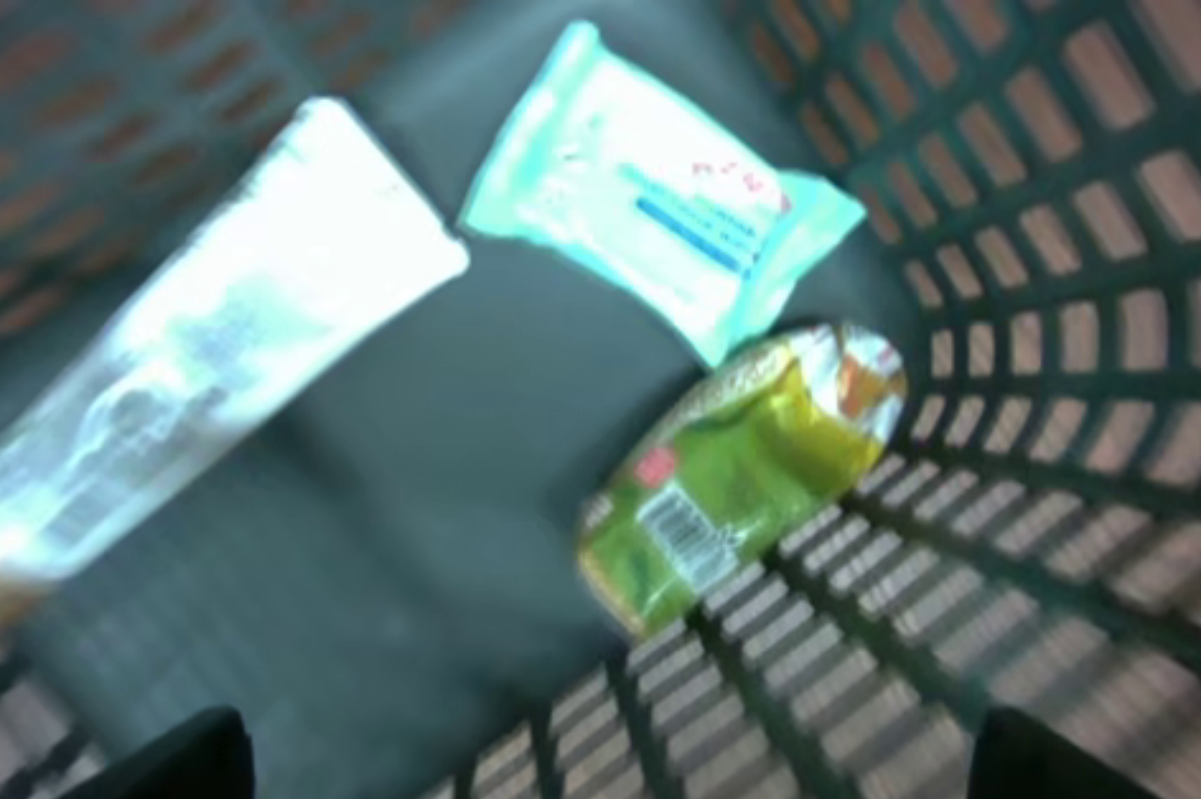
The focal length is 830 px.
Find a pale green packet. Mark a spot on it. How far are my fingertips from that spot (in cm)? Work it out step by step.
Where the fingertips would meet: at (588, 753), depth ≈ 9.5 cm
Pale green packet: at (619, 179), depth ≈ 30.7 cm
Ahead = object depth - fingertip depth = 30.7 - 9.5 = 21.2 cm
Right of the fingertips ≈ 1.0 cm
Down from the fingertips ≈ -13.8 cm
Distance = √(ahead² + right² + down²) = √(21.2² + 1.0² + (-13.8)²) = 25.3 cm
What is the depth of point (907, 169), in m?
0.277
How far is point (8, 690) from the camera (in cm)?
29.5
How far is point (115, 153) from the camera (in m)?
0.251
